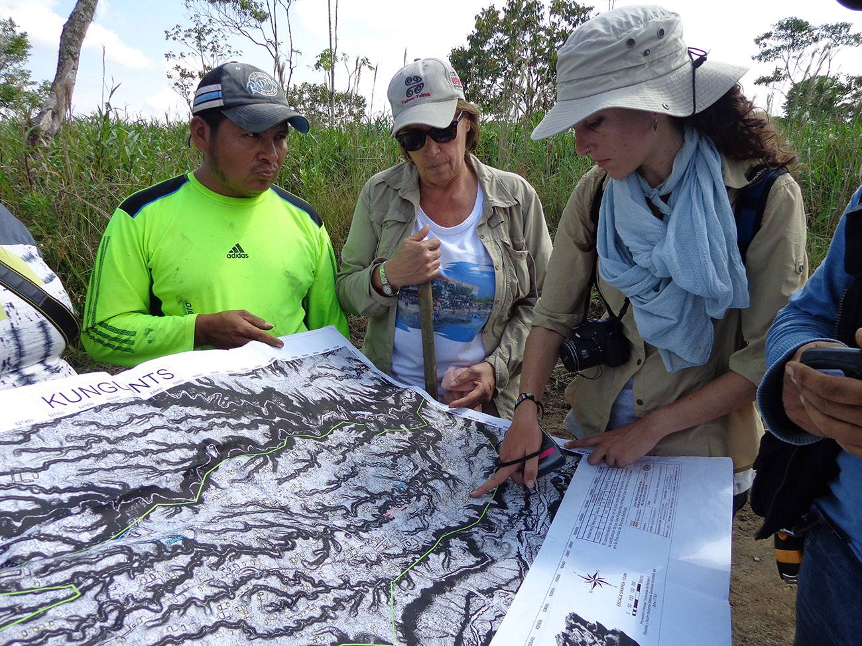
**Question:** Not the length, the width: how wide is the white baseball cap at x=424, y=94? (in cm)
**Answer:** That'd be about 18.0 centimetres.

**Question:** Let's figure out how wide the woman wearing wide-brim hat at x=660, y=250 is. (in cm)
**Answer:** Looks like 44.6 centimetres.

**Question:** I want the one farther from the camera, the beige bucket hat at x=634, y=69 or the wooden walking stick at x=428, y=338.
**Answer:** The wooden walking stick, I'd say.

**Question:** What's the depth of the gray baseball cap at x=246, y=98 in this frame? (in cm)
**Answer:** It's 176.6 centimetres away.

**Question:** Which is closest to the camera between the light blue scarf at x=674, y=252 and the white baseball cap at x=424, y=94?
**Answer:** Closer: the light blue scarf

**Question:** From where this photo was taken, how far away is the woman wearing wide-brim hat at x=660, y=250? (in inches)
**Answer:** It's 54.5 inches away.

